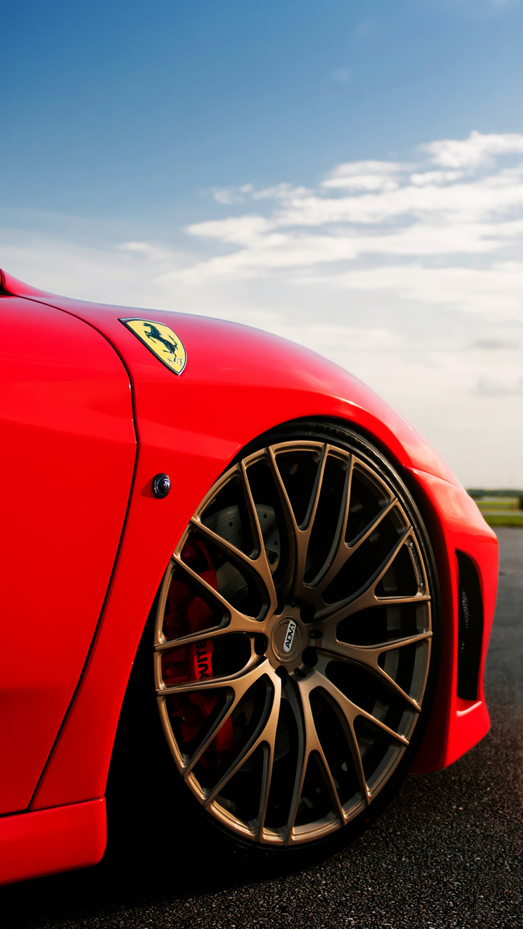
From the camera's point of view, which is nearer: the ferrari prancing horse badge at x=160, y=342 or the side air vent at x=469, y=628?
the ferrari prancing horse badge
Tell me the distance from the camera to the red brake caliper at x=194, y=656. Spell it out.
one hundred forty-one centimetres
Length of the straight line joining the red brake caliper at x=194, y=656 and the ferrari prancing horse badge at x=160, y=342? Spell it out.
forty-three centimetres
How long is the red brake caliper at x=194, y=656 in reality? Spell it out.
thirty centimetres
